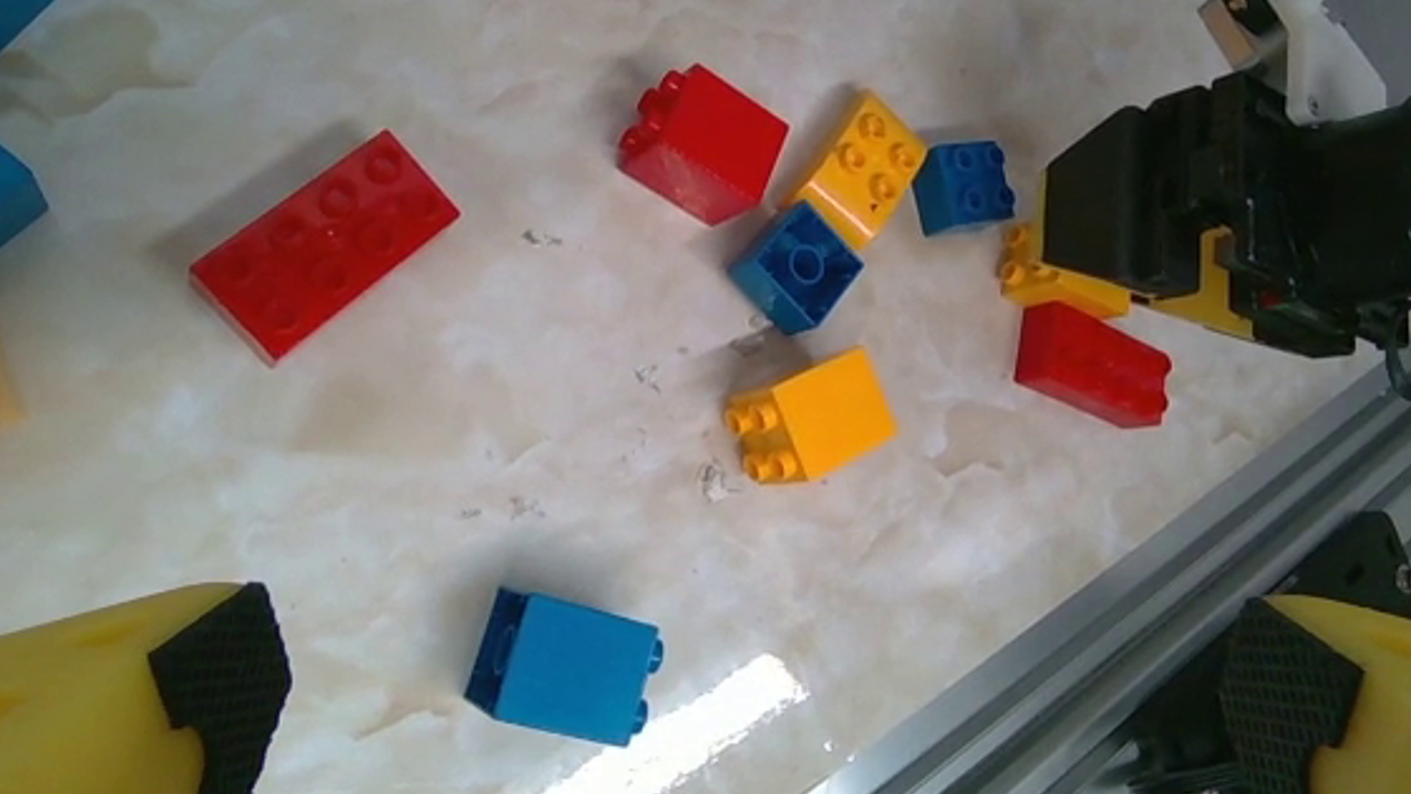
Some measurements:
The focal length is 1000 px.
Is the yellow brick near (822,419) narrow enough for the fingers, given they open to 0.077 meters? Answer yes or no.
yes

In the picture, would the red lego near (323,245) be moved right or left to get to the yellow brick near (822,419)?
right

Would you say the red lego near (323,245) is narrower than 0.02 meters? Answer yes or no.
no

